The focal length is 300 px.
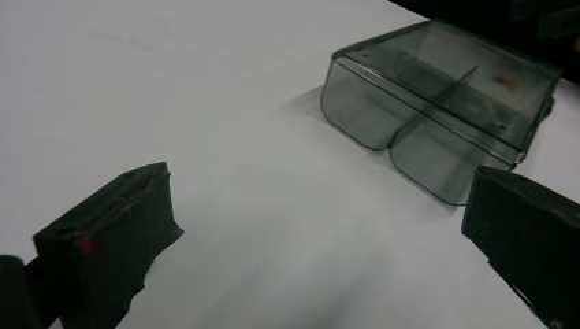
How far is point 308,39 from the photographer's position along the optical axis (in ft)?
1.063

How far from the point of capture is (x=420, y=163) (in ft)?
0.612

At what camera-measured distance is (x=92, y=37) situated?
0.244m

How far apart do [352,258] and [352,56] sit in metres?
0.140

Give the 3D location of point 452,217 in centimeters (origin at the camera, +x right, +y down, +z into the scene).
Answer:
(9.9, 3.2, 18.0)

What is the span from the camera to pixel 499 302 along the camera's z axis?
147 mm

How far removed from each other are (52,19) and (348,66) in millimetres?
255

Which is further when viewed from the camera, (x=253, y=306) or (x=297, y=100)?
(x=297, y=100)

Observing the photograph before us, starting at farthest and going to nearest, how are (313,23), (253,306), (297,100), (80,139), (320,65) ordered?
1. (313,23)
2. (320,65)
3. (297,100)
4. (80,139)
5. (253,306)

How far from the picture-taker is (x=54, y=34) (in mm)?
235

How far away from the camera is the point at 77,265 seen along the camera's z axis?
0.053 m

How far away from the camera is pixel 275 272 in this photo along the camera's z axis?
0.135 metres

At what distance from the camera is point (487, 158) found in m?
0.157

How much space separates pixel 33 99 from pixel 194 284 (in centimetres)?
16.0

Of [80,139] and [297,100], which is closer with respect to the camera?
[80,139]

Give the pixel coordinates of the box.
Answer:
(439, 103)

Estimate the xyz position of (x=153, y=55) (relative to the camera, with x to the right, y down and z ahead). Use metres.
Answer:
(-0.112, -0.090, 0.242)

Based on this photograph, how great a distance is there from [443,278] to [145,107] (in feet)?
0.669
